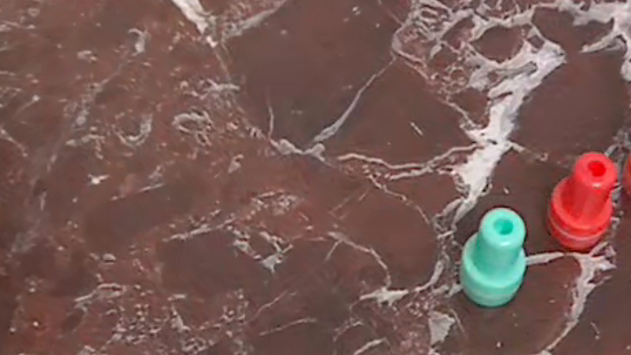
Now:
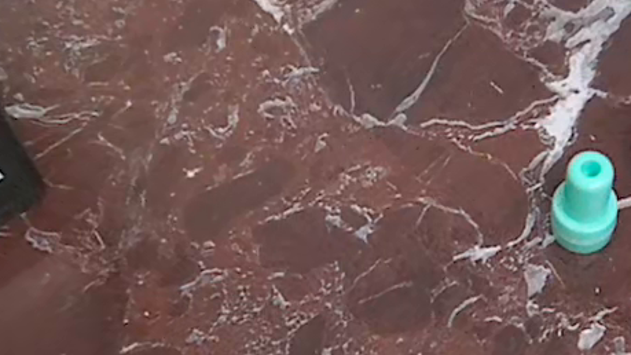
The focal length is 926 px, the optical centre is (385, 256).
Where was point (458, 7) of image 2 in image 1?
[385, 42]
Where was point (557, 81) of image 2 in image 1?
[476, 130]
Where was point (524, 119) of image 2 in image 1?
[441, 164]
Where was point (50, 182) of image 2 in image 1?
out of view
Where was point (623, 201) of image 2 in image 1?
[531, 258]
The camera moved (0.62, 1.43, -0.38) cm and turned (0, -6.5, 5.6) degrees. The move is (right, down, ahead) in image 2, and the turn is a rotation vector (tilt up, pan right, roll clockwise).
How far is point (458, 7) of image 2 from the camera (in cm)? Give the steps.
In image 1: (385, 42)
Lens distortion: small, but non-square pixels can throw off triangulation
Depth by eye: about 45.3 cm
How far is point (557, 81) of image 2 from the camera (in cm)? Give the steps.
In image 1: (476, 130)
Lens distortion: small, but non-square pixels can throw off triangulation
Depth by eye: about 42.6 cm
